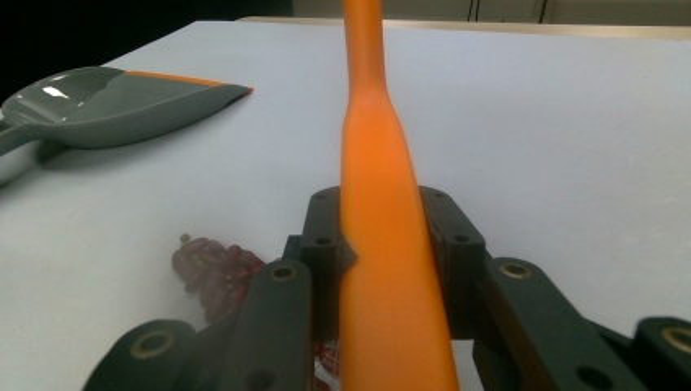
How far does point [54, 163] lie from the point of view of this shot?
Seen from the camera, point [54, 163] lies at a depth of 269 millimeters.
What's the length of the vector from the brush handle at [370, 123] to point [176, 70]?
From the brush handle at [370, 123] to point [176, 70] it is 376 millimeters.
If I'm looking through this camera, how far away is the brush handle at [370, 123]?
The distance from the camera to the brush handle at [370, 123] is 97 millimeters.
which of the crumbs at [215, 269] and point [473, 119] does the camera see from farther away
Of the pair the crumbs at [215, 269] and point [473, 119], the one farther out is point [473, 119].
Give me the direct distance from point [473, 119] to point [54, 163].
Point [473, 119] and point [54, 163] are 314 millimeters apart.
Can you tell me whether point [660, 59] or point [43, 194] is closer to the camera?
The nearer to the camera, of point [660, 59] and point [43, 194], is point [43, 194].
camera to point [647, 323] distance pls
The z-distance from the camera to point [647, 323] is 57 millimeters.
